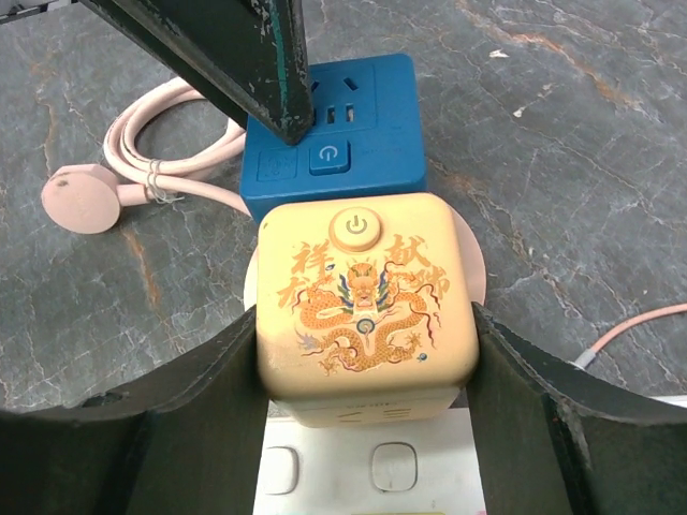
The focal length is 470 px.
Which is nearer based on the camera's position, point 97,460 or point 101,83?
point 97,460

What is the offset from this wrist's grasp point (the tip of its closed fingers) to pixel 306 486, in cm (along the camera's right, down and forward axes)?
(-2.1, 6.1, 1.0)

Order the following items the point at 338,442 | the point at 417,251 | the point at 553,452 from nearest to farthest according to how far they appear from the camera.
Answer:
the point at 553,452 < the point at 417,251 < the point at 338,442

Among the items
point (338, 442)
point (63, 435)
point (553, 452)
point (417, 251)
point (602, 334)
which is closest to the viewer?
point (63, 435)

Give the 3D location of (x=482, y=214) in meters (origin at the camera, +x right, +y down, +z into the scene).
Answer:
(0.069, -0.022, 0.226)

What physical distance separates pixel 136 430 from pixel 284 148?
106 millimetres

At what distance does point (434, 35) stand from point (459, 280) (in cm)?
22.7

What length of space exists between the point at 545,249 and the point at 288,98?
0.451 ft

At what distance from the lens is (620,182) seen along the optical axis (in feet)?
0.714

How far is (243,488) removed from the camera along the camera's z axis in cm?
11.0

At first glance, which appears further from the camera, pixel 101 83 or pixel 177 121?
pixel 101 83

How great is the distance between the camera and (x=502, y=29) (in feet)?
0.919

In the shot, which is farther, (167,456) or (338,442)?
(338,442)

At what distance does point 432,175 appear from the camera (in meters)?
0.242

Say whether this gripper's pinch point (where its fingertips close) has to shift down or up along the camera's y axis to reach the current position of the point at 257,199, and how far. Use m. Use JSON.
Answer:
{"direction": "up", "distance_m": 0.035}

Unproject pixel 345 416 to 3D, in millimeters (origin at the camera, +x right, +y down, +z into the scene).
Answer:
(1, 48, 140)

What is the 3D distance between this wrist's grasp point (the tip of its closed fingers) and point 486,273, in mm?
86

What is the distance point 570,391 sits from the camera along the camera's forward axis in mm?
76

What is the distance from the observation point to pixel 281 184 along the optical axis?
0.145 metres

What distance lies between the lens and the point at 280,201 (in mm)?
145

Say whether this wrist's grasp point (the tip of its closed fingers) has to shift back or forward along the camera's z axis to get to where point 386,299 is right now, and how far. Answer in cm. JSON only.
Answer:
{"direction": "back", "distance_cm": 3.2}

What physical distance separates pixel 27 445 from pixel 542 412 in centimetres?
7.0

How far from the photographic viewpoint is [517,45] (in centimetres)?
27.2

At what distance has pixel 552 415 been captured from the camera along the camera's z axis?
0.071 metres

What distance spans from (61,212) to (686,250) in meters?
0.307

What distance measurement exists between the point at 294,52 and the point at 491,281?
0.426ft

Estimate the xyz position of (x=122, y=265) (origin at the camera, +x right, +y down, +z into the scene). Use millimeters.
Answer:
(-118, 4, 258)
